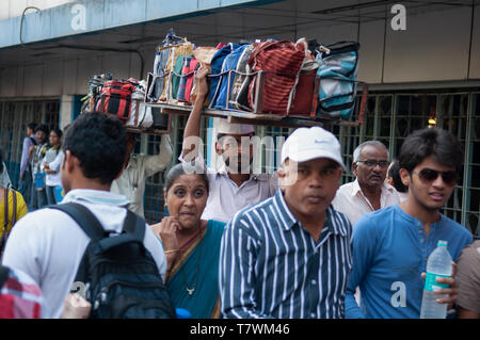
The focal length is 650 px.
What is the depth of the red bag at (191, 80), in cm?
443.4
